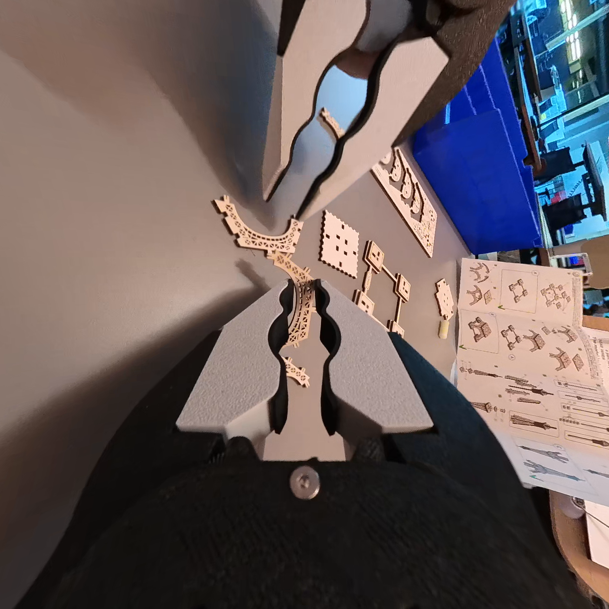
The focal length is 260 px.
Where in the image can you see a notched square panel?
(339, 244)

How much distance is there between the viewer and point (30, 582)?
0.279ft

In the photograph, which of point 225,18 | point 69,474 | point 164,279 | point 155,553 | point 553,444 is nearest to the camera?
point 155,553

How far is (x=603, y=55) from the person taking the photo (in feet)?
13.741

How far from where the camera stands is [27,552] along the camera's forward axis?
0.086 meters

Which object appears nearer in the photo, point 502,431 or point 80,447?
point 80,447

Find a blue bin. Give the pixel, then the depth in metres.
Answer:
[478, 181], 0.373 metres

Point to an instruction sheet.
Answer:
(527,362)

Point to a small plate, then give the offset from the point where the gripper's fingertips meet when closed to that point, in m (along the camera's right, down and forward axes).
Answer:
(445, 296), offset (0.206, 0.003, 0.221)

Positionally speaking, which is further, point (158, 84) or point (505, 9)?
point (158, 84)

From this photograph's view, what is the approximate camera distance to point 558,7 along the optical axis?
156.78 inches

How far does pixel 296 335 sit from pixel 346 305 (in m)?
0.055

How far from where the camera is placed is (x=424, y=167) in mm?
383

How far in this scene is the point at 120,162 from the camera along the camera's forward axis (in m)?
0.120

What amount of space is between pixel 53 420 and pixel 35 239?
0.068 m

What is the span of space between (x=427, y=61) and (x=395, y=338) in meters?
0.130

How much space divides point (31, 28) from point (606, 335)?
2.059ft

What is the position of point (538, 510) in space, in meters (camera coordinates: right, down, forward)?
(0.376, 0.330, 0.410)

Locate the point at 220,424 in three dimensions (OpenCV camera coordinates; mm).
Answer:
(-21, 30, 64)

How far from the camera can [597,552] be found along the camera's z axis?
0.828 feet

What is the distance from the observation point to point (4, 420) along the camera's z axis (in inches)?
3.40
